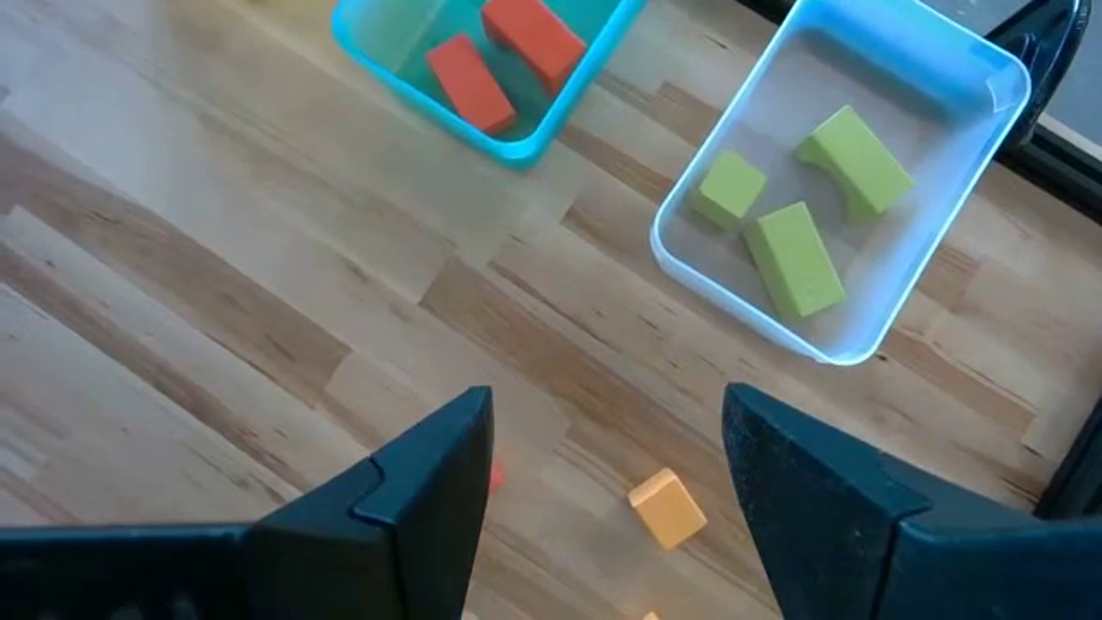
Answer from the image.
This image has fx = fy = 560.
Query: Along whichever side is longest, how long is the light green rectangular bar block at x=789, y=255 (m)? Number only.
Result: 0.060
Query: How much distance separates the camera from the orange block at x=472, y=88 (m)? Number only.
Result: 0.335
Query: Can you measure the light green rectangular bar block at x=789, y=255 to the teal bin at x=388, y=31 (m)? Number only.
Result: 0.272
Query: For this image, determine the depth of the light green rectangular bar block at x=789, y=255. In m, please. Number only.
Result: 0.312
